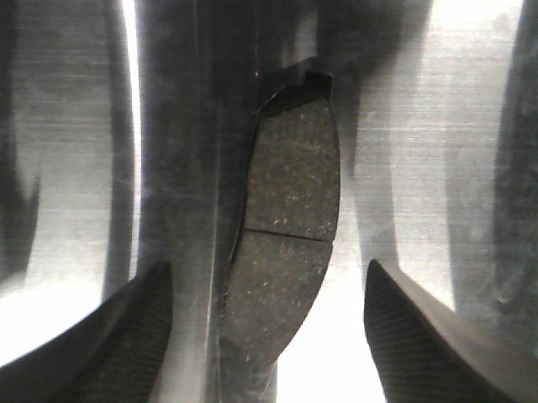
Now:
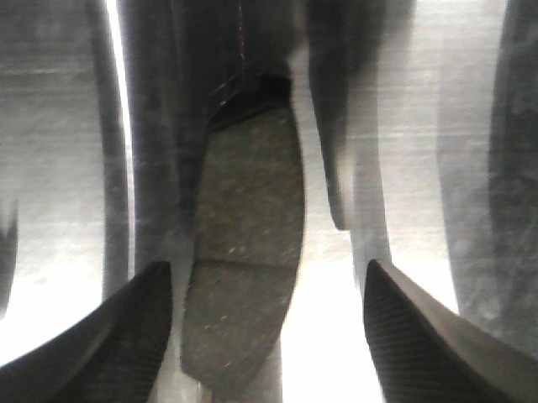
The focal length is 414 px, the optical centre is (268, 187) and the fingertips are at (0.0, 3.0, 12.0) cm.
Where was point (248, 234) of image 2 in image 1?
[291, 207]
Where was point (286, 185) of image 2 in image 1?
[326, 165]
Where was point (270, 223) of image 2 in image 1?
[311, 198]
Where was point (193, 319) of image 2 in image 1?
[237, 284]
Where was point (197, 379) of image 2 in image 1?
[235, 341]
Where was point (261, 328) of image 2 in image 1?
[298, 296]
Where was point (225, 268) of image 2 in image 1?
[269, 238]
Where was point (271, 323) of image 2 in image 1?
[307, 292]
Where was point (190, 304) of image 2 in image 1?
[235, 270]
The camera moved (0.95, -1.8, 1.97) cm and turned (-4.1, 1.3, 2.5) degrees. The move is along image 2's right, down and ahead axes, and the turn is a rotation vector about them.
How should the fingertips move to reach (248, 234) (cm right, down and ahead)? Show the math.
Match in image 1: (291, 207)
Lens distortion: small
With the camera's turn undone = (291, 207) rotated by (4.1, -1.3, -2.5) degrees = (282, 177)
Shift in y = 177 − 234 = -57 px
Pixels from centre = 177 − 187 = -10 px
Depth = (focal length × move down − pixels from centre × move ahead) ÷ shift = (414 × (-1.8) − (-10) × 1.97) ÷ (-57) = (-745.2 − (-19.7)) ÷ (-57) = -725.5 ÷ (-57) = 12.7 cm
Right of the camera = (x − centre x) × depth ÷ focal length = (248 − 268) × 12.7 ÷ 414 = -0.6 cm
Down from the camera = (y − centre y) × depth ÷ focal length = (234 − 187) × 12.7 ÷ 414 = 1.4 cm
From the fingertips = (right, down, depth) − fingertips = (-0.6, 1.4, 12.7) − (0.0, 3.0, 12.0) = (-0.6, -1.6, 0.7) cm
Would the fingertips close on that exact spot? maybe
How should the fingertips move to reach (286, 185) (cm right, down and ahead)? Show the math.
Match in image 1: (326, 165)
Lens distortion: small
With the camera's turn undone = (326, 165) rotated by (4.1, -1.3, -2.5) degrees = (315, 133)
Shift in y = 133 − 185 = -52 px
Pixels from centre = 133 − 187 = -54 px
Depth = (focal length × move down − pixels from centre × move ahead) ÷ shift = (414 × (-1.8) − (-54) × 1.97) ÷ (-52) = (-745.2 − (-106.38)) ÷ (-52) = -638.82 ÷ (-52) = 12.3 cm
Right of the camera = (x − centre x) × depth ÷ focal length = (286 − 268) × 12.3 ÷ 414 = 0.5 cm
Down from the camera = (y − centre y) × depth ÷ focal length = (185 − 187) × 12.3 ÷ 414 = -0.1 cm
From the fingertips = (right, down, depth) − fingertips = (0.5, -0.1, 12.3) − (0.0, 3.0, 12.0) = (0.5, -3.1, 0.3) cm
Would the fingertips close on that exact spot? no
